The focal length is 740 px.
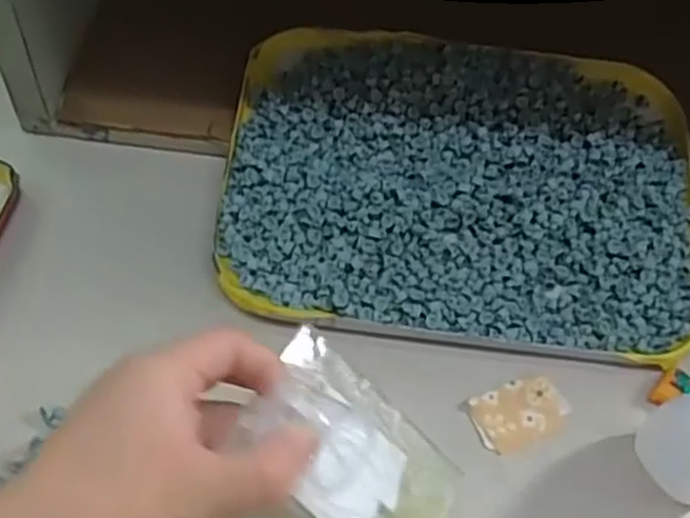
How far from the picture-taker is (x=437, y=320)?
15.36 inches

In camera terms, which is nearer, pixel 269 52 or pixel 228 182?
pixel 228 182

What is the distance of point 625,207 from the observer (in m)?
0.430

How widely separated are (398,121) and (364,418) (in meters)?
0.206

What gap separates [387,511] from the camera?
12.17 inches

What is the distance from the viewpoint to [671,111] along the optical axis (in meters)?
0.481

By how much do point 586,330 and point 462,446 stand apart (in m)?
0.097

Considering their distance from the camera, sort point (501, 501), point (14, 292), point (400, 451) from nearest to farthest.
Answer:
point (400, 451), point (501, 501), point (14, 292)

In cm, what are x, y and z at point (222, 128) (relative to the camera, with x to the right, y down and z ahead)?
(-7.6, -8.1, 45.6)

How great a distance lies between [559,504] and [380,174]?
0.201 metres

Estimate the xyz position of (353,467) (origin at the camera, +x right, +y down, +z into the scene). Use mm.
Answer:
(4, 86, 301)

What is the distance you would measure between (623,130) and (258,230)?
0.770 feet

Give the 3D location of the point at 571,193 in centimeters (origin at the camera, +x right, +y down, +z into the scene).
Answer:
(13.0, -3.8, 42.7)

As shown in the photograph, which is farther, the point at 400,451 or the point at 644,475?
the point at 644,475

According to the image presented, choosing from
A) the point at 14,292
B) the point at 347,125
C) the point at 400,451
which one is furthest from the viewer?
the point at 347,125

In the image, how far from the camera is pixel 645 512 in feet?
1.182

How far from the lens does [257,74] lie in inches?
18.41

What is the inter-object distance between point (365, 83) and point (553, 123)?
0.118 m

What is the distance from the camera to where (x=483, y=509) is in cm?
35.2

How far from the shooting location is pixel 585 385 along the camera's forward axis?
0.388m

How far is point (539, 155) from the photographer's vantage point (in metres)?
0.443

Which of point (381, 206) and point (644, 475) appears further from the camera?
point (381, 206)

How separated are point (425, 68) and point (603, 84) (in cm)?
11.8
